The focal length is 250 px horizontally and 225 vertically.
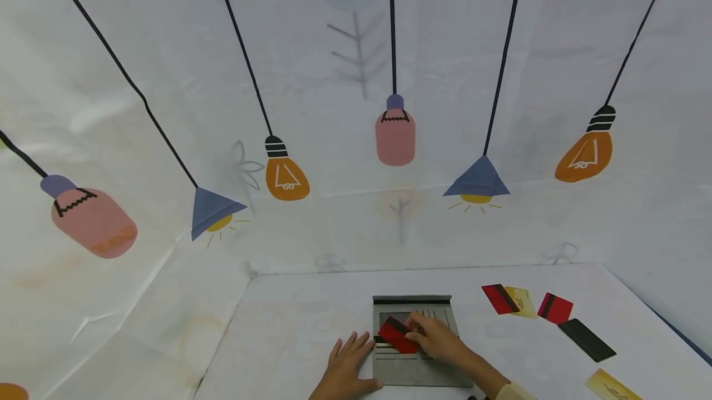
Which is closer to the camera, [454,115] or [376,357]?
[454,115]

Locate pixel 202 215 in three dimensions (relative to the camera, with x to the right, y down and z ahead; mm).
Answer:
(-341, 36, 567)

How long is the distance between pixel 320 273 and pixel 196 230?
36.7 cm

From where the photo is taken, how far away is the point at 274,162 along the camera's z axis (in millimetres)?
544

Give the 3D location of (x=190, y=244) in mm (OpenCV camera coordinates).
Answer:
(-354, 104, 546)

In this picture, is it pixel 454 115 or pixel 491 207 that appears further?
pixel 491 207

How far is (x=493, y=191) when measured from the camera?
0.561m

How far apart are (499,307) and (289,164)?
0.617 metres

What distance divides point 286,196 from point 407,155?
29.5 centimetres

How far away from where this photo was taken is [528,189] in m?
0.555

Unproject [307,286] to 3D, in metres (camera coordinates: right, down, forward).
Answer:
(-0.140, 0.274, 0.730)

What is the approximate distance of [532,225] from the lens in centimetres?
61.9

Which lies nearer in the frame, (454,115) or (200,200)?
(454,115)

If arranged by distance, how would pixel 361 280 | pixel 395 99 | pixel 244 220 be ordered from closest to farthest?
pixel 395 99 → pixel 244 220 → pixel 361 280

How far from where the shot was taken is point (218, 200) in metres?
0.583

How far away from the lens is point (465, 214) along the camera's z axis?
0.608 metres

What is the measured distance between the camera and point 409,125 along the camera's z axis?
47.8 centimetres

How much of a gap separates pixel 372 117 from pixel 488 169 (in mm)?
271

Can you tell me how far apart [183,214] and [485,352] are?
2.319 feet

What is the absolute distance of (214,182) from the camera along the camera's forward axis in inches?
21.94

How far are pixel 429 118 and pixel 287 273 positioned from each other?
620 millimetres

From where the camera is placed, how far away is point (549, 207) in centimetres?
58.2

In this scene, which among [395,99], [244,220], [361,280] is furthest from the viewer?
[361,280]
